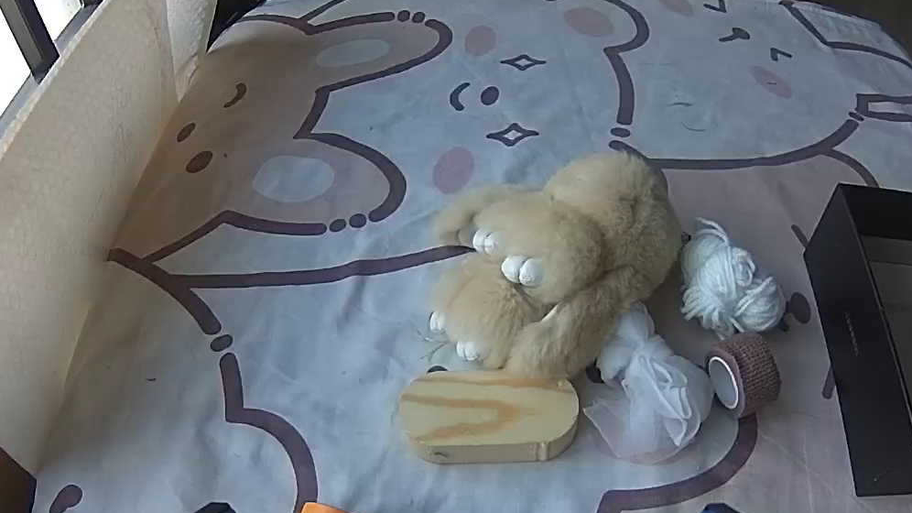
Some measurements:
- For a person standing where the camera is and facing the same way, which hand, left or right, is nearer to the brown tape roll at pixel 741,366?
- right
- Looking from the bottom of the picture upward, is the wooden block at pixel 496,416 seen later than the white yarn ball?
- no
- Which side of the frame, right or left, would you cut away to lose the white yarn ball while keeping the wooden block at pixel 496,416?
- right
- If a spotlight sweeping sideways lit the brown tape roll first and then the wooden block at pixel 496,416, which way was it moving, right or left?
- left
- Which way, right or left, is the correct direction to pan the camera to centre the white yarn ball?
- right
